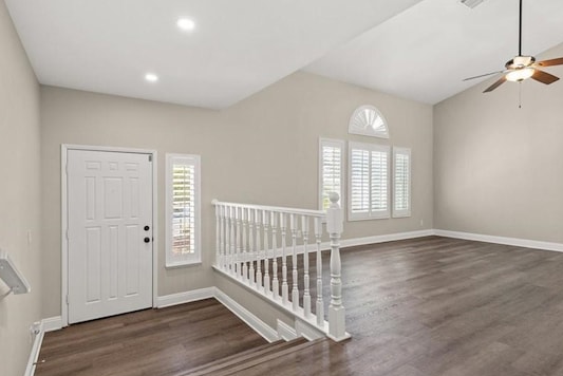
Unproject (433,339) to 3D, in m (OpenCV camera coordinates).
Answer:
(1.22, 1.21, 2.37)

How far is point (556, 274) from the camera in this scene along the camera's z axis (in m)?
4.15

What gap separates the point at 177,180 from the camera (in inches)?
163

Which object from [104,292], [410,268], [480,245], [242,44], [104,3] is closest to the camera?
[104,3]

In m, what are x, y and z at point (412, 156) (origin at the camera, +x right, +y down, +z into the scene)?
(3.13, -0.75, 7.12)

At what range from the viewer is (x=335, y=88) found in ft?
19.2

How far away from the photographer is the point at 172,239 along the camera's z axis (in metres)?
4.11

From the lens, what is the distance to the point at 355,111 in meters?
6.11

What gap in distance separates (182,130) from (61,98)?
1395mm

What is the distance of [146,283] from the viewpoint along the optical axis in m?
3.93

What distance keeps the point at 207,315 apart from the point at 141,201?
1.72m

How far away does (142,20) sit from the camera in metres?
2.18

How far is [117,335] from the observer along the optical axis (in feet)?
10.7

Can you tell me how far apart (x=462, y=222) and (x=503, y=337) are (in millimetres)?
5261

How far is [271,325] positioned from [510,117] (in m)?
6.48

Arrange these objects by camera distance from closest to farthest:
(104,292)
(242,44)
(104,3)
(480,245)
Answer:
1. (104,3)
2. (242,44)
3. (104,292)
4. (480,245)

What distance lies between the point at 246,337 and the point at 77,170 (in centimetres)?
279

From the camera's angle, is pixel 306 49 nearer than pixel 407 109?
Yes

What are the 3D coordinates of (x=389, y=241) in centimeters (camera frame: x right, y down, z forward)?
(239, 119, 660)

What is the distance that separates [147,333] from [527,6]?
7.00m

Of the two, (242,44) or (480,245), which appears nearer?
(242,44)

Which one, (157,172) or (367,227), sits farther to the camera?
(367,227)

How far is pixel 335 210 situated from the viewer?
237 cm
